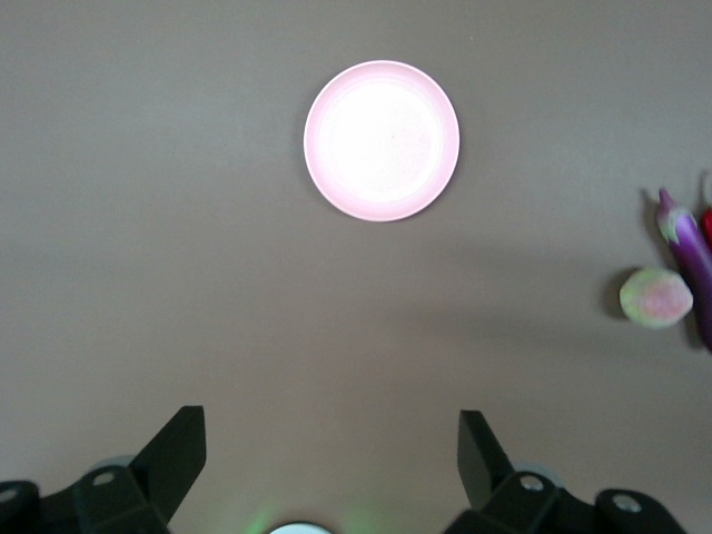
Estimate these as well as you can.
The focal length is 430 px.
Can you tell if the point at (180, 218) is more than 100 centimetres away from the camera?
No
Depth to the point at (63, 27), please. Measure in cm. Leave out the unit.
55.8
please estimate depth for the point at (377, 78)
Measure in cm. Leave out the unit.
54.4
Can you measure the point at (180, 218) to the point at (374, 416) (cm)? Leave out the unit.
40.2
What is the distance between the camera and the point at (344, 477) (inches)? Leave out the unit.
26.3
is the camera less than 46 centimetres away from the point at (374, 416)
No
